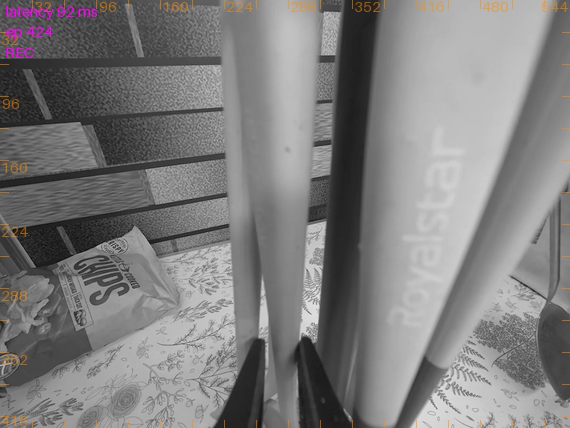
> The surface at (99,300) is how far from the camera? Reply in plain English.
36.9 cm from the camera.
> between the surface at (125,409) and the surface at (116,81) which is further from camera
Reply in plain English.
The more distant is the surface at (116,81).
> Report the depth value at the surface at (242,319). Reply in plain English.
Approximately 8.7 cm.
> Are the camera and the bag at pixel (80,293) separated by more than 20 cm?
yes
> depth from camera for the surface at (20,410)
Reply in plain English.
That's 31.2 cm.
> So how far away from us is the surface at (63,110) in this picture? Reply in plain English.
40.8 cm.
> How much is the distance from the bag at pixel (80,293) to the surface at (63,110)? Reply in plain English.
My estimate is 29.6 cm.
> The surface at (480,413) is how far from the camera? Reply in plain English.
31.8 cm, roughly.
